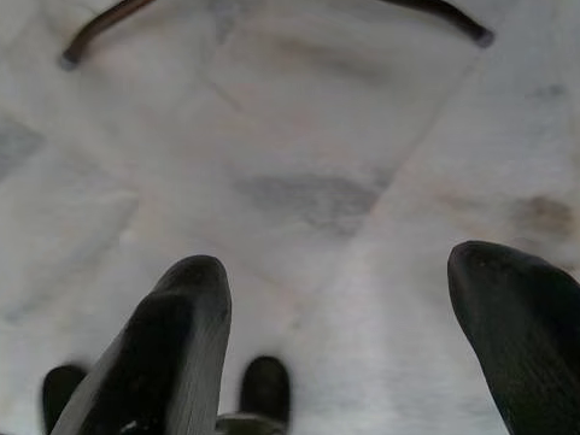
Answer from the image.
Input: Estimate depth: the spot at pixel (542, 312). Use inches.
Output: 3 in
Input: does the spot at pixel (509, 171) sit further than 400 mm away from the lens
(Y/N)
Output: Y
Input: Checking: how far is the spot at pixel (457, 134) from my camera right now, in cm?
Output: 65 cm
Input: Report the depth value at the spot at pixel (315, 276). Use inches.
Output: 25 in
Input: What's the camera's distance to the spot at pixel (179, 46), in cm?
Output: 70 cm
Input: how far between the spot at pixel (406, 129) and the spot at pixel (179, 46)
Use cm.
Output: 34 cm
